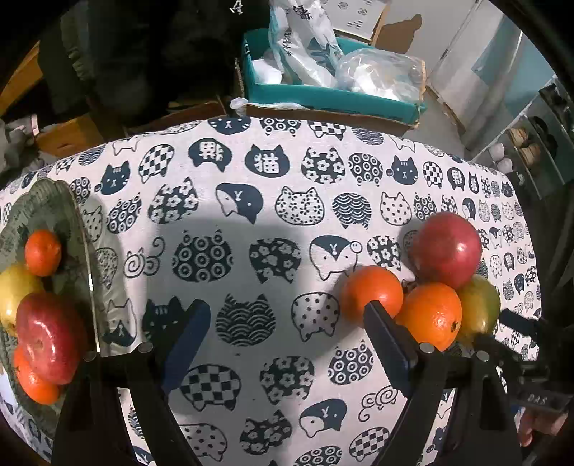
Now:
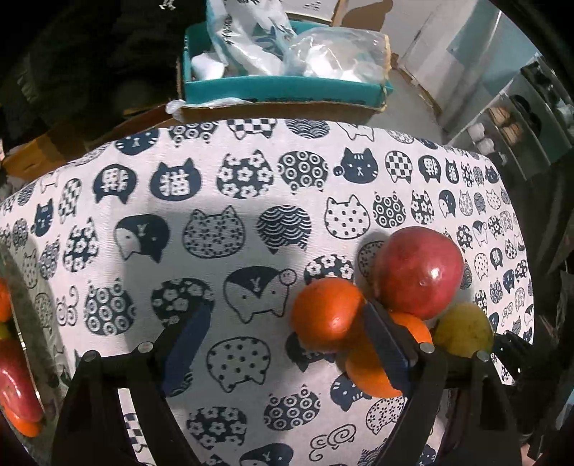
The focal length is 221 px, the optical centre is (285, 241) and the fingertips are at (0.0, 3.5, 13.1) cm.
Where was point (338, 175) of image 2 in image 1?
[389, 176]
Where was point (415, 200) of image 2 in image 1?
[445, 203]
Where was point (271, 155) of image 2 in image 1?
[343, 153]
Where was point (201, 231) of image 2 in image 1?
[290, 203]
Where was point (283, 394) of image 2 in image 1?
[346, 347]
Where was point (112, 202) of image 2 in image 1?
[211, 168]
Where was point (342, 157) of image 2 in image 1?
[392, 162]
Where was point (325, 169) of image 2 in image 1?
[381, 169]
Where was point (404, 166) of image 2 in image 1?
[437, 174]
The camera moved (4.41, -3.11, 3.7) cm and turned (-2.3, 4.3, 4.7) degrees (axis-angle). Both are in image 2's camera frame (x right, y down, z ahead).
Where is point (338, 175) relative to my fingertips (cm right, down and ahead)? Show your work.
In image 1: (389, 176)
Lens distortion: too large to triangulate
Depth ≈ 17.6 cm
Right of the camera ≈ 4.5 cm
Down from the camera ≈ -5.6 cm
From the fingertips = (right, down, depth) - fingertips = (4.5, -5.6, 17.6) - (0.0, 3.5, 13.1) = (4.5, -9.1, 4.5) cm
Between the fingers? no
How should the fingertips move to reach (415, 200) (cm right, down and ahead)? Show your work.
In image 1: (445, 203)
Lens distortion: too large to triangulate
Depth ≈ 19.6 cm
Right of the camera ≈ 13.4 cm
Down from the camera ≈ -4.2 cm
From the fingertips = (right, down, depth) - fingertips = (13.4, -4.2, 19.6) - (0.0, 3.5, 13.1) = (13.4, -7.7, 6.5) cm
Between the fingers? no
